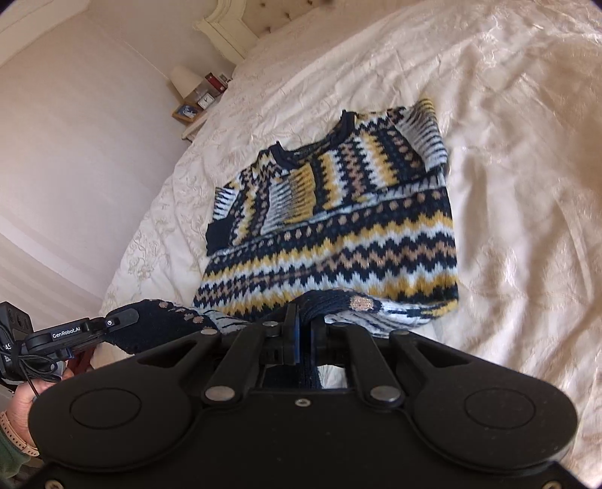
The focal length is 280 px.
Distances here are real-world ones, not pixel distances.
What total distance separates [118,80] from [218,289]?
2034mm

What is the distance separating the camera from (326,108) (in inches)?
21.01

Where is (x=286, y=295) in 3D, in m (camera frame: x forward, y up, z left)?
(0.320, -0.057, 0.020)

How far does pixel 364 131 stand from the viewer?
414 millimetres

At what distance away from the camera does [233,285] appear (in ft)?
1.34

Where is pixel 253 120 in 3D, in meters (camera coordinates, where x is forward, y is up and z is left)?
(0.771, 0.376, 0.154)

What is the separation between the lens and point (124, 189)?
4.786 feet

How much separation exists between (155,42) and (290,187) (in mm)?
2156

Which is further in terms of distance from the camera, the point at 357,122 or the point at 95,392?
the point at 357,122

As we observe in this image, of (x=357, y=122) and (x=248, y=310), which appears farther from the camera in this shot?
(x=357, y=122)

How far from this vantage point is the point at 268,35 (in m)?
1.31

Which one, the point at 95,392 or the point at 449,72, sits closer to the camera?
the point at 95,392

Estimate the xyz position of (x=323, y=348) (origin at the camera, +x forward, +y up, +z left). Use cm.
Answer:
(9.9, -3.8, -0.7)

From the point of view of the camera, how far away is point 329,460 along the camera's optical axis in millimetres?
38

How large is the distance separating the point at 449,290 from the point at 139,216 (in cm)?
175.7

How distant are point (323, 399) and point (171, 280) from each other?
0.58 metres

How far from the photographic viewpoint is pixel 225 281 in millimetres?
428

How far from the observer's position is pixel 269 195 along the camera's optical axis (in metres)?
0.47

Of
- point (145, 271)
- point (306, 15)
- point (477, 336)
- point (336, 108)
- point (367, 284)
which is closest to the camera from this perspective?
point (477, 336)

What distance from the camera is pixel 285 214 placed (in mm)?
403

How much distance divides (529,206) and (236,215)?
0.45 metres

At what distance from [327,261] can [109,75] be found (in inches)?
85.40

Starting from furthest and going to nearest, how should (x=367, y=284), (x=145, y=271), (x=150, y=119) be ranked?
(x=150, y=119) → (x=145, y=271) → (x=367, y=284)
